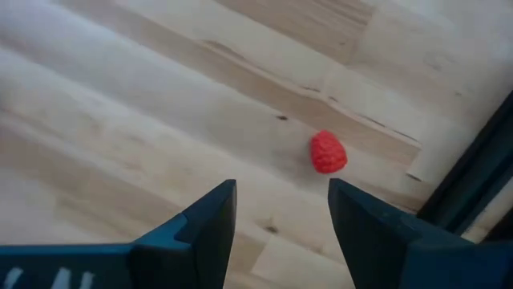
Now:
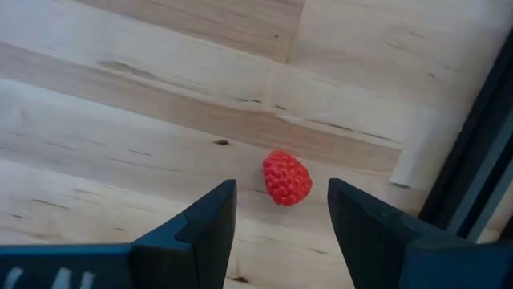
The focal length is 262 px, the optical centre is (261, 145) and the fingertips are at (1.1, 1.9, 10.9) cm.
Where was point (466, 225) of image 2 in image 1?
[457, 219]
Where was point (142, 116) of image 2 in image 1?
[227, 87]
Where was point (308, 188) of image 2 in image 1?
[344, 163]
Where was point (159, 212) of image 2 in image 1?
[221, 162]
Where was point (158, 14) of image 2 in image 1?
[258, 12]
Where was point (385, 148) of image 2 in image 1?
[409, 145]
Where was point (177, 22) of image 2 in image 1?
[271, 21]
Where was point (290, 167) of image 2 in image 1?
[333, 145]
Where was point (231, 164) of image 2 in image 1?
[286, 135]
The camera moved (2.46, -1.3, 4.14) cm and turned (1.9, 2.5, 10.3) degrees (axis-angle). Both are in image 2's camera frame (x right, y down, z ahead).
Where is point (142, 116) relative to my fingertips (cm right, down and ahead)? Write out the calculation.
In image 1: (227, 87)
Lens distortion: small
With the camera's turn undone = (227, 87) rotated by (-1.9, -2.5, -10.3) degrees = (207, 104)
Disparity in x = 207 - 142 = 65 px
Pixels from centre = 207 - 261 = -54 px
Depth = (focal length × move right - pixels from centre × move ahead) / disparity = (262 × 2.46 - (-54) × 4.14) / 65 = (644.52 - (-223.56)) / 65 = 868.08 / 65 = 13.4 cm
Right of the camera = (x - centre x) × depth / focal length = (142 - 261) × 13.4 / 262 = -6.1 cm
Down from the camera = (y - centre y) × depth / focal length = (116 - 145) × 13.4 / 262 = -1.5 cm
Offset = (right, down, depth) - fingertips = (-6.1, -1.5, 13.4) - (1.1, 1.9, 10.9) = (-7.2, -3.4, 2.5) cm
Would closing now pinch that exact spot? no
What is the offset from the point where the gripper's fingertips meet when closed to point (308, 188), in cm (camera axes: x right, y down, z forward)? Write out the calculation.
In image 1: (344, 163)
Lens distortion: small
With the camera's turn undone = (344, 163) rotated by (-1.9, -2.5, -10.3) degrees = (334, 157)
Disparity in y = 157 - 188 = -31 px
Pixels from centre = 157 - 145 = 12 px
Depth = (focal length × move down - pixels from centre × move ahead) / disparity = (262 × (-1.3) - 12 × 4.14) / (-31) = (-340.6 - 49.68) / (-31) = -390.28 / (-31) = 12.6 cm
Right of the camera = (x - centre x) × depth / focal length = (308 - 261) × 12.6 / 262 = 2.3 cm
Down from the camera = (y - centre y) × depth / focal length = (188 - 145) × 12.6 / 262 = 2.1 cm
Offset = (right, down, depth) - fingertips = (2.3, 2.1, 12.6) - (1.1, 1.9, 10.9) = (1.2, 0.2, 1.7) cm
Would closing now pinch that exact spot? no
